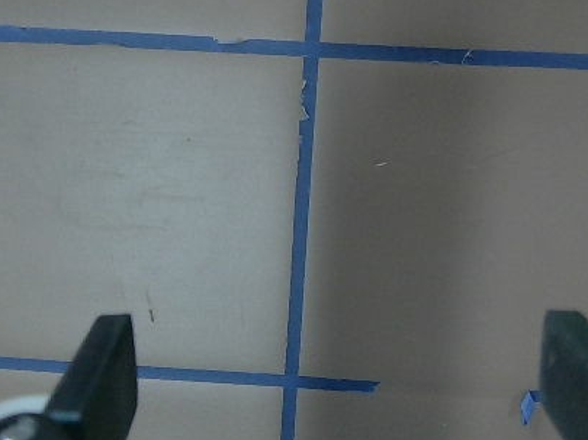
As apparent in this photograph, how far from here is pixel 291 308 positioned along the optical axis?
0.485 m

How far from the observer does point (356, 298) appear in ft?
1.580

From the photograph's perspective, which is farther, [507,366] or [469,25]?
[507,366]

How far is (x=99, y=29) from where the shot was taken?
0.431m

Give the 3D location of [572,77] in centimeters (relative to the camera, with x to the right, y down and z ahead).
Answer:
(17.9, -9.1, 43.2)

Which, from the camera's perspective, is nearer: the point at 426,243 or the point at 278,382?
the point at 426,243

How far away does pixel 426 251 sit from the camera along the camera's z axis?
0.470m

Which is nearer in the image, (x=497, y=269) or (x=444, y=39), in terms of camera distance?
(x=444, y=39)

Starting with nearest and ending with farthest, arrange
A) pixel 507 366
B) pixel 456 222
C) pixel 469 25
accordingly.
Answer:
pixel 469 25 < pixel 456 222 < pixel 507 366

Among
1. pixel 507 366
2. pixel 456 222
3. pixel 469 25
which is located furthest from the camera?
pixel 507 366

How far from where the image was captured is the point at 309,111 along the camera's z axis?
44.3cm

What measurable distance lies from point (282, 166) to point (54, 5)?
181 mm

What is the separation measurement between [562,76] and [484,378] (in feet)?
0.716

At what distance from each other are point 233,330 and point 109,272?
0.096m

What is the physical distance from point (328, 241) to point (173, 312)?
0.401 ft

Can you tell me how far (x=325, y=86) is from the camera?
1.437ft

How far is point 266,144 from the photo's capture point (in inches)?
17.74

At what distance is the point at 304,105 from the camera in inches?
17.41

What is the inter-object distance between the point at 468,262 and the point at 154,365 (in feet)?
0.773

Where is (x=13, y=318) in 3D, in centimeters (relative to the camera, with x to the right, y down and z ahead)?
(-20.2, 7.1, 49.4)

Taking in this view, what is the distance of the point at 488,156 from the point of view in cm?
44.9

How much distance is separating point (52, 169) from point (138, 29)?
11.3cm

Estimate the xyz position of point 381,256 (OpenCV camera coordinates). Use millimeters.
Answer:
(60, 25, 472)
